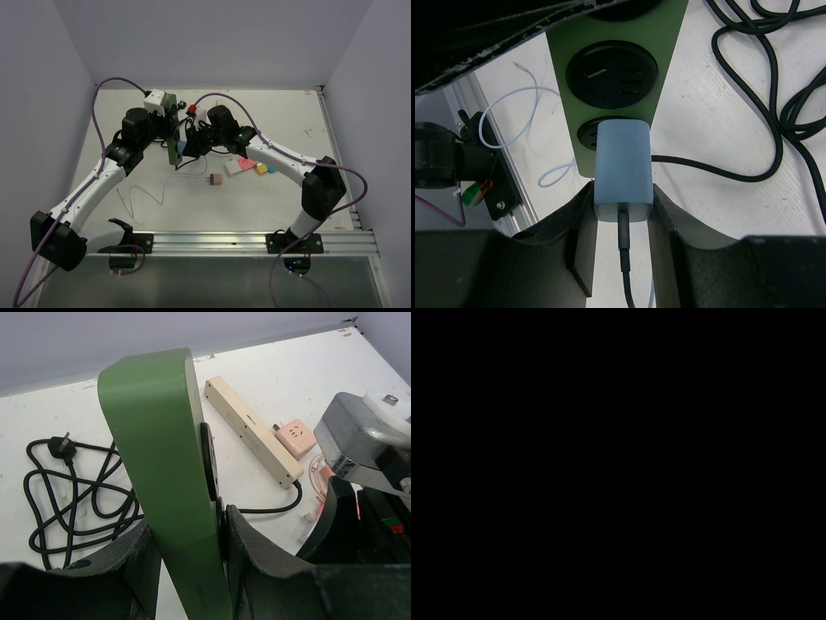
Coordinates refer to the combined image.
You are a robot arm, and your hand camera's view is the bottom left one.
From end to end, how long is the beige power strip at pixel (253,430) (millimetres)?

243 millimetres

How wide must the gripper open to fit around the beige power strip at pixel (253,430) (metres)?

0.052 metres

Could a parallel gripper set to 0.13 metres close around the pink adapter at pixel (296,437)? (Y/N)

Y

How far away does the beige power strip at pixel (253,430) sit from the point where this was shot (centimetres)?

43.7 centimetres

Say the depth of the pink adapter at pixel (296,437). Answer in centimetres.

43.0 centimetres

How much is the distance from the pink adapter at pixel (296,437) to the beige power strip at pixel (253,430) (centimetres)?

7.4 centimetres

